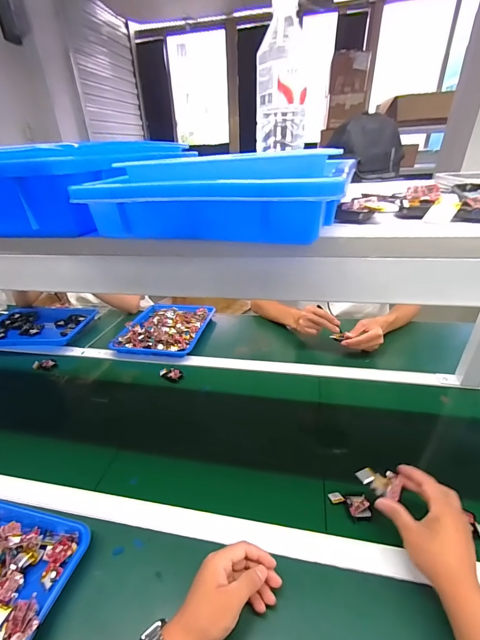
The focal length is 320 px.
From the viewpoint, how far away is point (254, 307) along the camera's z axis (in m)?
1.068

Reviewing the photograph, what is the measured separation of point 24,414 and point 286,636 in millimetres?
1633

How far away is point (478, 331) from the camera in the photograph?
0.682 meters

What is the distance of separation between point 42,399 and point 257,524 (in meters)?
1.543

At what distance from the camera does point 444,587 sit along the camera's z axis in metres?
0.325

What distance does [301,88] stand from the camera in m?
0.471

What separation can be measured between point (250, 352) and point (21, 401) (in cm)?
121.7

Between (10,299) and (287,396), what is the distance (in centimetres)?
110.3

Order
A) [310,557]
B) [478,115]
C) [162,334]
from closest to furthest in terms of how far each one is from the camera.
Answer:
[310,557]
[162,334]
[478,115]

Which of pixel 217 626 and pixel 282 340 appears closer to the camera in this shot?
pixel 217 626

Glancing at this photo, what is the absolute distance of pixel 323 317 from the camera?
0.843m

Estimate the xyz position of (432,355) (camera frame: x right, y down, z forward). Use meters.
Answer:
(0.533, 0.114, 0.917)

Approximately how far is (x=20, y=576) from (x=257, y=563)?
12.46 inches

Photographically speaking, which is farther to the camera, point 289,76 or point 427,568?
point 289,76

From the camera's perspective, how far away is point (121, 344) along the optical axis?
0.894m

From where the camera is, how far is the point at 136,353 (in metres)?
0.872

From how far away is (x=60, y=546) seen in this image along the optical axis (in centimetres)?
39.5

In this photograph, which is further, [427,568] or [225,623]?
[427,568]

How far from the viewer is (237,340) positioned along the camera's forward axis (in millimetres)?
1013

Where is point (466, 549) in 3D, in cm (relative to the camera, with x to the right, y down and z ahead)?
(25.4, 26.2, 34.4)

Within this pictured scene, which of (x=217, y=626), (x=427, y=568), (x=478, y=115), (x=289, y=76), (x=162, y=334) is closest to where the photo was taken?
(x=217, y=626)

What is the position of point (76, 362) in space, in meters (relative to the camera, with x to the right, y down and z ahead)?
(-0.561, 0.157, 1.059)

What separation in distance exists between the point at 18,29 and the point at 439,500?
3.000 m
